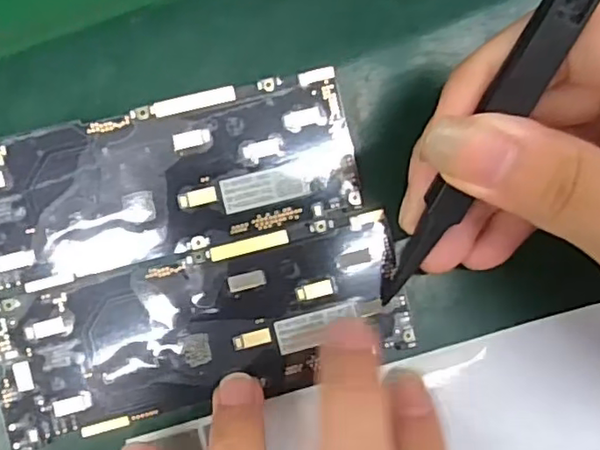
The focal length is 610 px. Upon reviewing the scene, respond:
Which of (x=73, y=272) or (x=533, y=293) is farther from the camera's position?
(x=533, y=293)

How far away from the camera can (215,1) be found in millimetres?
189

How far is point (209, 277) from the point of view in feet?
0.599

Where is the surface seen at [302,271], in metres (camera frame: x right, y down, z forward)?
(0.000, 0.015, 0.187)

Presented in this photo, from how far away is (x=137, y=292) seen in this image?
0.179 meters

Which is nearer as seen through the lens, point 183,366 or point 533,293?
point 183,366

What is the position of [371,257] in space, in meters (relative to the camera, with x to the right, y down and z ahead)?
(0.021, 0.010, 0.190)

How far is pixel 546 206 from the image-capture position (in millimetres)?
150

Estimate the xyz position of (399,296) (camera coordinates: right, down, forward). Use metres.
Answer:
(0.030, 0.022, 0.191)

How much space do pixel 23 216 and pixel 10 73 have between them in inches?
1.73

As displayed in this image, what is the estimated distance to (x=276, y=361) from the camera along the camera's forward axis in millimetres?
183

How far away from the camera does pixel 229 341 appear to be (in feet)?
0.598

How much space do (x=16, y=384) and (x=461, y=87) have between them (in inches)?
5.83

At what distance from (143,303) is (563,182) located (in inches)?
4.59

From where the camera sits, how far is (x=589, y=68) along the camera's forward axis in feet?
0.498

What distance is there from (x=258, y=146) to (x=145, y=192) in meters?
0.037

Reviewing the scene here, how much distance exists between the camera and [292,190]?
7.42 inches

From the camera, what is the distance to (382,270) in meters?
0.190

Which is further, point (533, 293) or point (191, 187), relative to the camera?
point (533, 293)

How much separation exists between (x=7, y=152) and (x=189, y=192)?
0.176 feet
